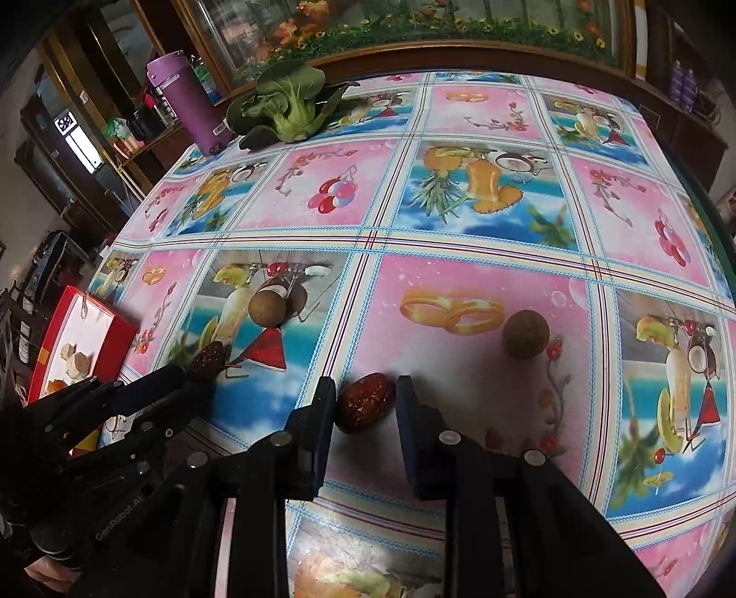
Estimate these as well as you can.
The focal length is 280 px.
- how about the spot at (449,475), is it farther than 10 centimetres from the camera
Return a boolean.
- False
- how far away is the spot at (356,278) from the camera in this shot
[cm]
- Roughly 15.9 centimetres.
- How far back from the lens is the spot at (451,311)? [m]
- I'd say 0.135 metres.
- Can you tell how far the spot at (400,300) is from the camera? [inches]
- Its depth is about 5.7 inches.
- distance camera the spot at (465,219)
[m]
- 0.162 metres or so.
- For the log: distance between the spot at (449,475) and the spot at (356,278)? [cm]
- ~11.6 centimetres
